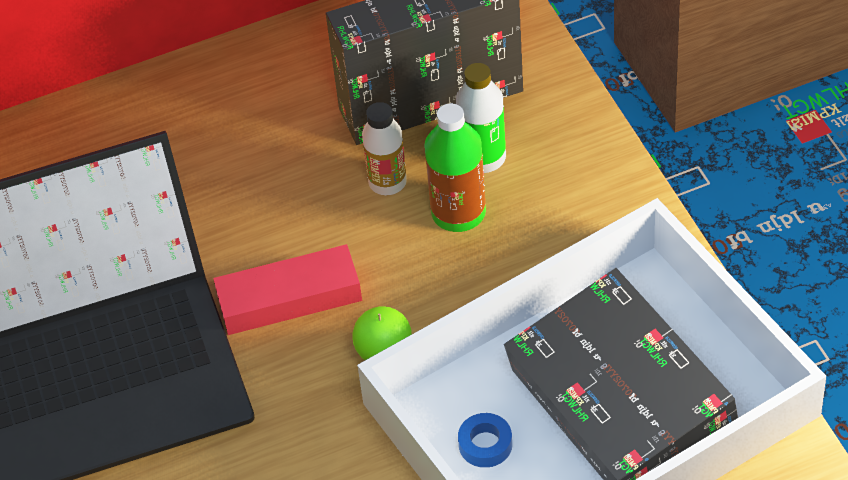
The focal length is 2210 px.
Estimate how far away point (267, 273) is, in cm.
252.7
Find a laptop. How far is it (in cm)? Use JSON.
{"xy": [106, 318], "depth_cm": 252.7}
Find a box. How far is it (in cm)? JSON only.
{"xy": [419, 54], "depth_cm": 260.2}
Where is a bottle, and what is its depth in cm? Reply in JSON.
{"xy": [484, 113], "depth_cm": 256.2}
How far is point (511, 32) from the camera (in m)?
2.631
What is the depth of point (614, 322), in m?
2.397
